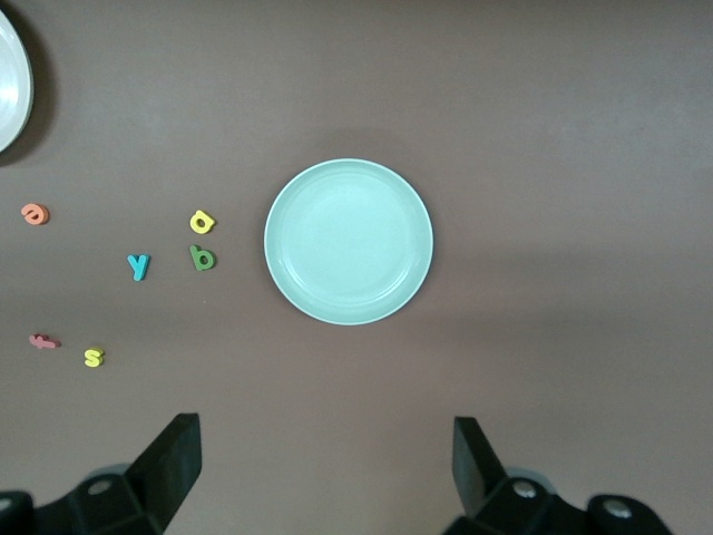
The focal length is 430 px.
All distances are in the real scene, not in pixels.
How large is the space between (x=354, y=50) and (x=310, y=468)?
546mm

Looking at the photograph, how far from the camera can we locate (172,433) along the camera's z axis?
13.2 cm

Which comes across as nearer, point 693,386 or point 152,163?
point 152,163

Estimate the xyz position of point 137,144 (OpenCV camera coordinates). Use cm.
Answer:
(-26.5, -14.9, 51.1)

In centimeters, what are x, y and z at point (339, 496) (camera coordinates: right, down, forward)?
(-2.9, 32.6, 61.5)

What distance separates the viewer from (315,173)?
1.639ft

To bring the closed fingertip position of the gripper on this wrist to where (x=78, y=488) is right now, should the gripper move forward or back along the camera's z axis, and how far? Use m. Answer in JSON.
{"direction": "back", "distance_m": 0.060}

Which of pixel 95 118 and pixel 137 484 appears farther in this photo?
pixel 95 118

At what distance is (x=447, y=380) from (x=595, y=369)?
0.20m

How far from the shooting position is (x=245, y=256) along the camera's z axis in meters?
0.54

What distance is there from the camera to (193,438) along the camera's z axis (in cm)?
14.5

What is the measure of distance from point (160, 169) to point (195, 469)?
0.46 metres

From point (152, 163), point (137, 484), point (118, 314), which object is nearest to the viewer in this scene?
point (137, 484)

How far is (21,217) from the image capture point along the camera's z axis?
0.53 meters

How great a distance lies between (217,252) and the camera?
0.54m

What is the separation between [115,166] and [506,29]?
19.04 inches

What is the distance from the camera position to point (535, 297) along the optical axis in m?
0.55

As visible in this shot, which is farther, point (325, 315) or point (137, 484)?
point (325, 315)

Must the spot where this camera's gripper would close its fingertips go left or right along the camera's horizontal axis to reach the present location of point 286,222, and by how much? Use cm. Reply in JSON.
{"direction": "left", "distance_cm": 7.6}

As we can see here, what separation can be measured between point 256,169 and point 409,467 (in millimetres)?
450

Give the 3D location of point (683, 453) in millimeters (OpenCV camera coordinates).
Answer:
(450, 255, 593)

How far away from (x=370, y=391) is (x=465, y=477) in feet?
1.50

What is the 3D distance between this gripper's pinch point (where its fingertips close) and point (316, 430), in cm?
46.1

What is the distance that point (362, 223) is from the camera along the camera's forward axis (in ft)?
1.71

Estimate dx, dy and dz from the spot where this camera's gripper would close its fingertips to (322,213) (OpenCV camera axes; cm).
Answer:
(-3.4, -12.7, 35.6)

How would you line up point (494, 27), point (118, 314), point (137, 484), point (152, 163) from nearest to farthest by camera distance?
point (137, 484) → point (494, 27) → point (152, 163) → point (118, 314)

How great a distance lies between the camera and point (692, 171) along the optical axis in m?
0.51
